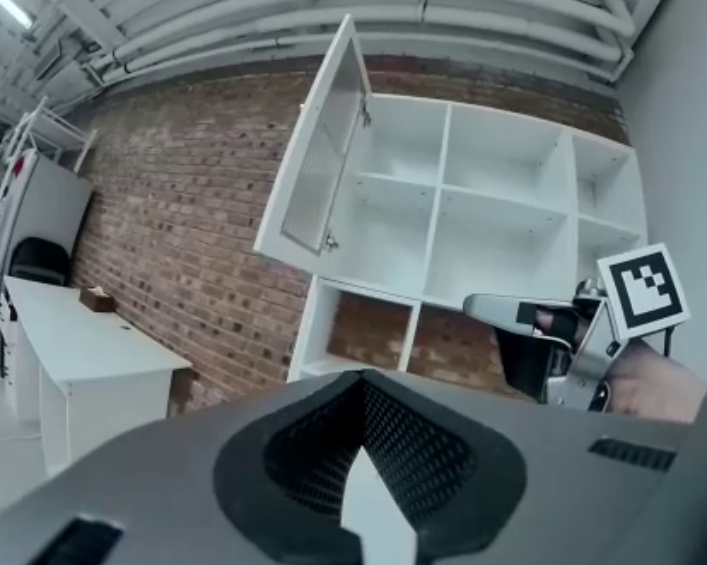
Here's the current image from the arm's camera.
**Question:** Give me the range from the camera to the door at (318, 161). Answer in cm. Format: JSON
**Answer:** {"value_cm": 54.1}

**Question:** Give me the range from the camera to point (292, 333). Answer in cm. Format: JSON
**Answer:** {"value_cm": 102.1}

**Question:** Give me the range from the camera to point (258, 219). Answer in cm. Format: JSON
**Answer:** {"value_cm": 110.6}

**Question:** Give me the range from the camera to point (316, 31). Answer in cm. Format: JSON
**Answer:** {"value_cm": 104.8}

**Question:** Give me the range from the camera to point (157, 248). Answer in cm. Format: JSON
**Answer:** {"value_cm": 119.9}

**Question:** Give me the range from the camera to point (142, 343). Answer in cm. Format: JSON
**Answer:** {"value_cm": 103.3}

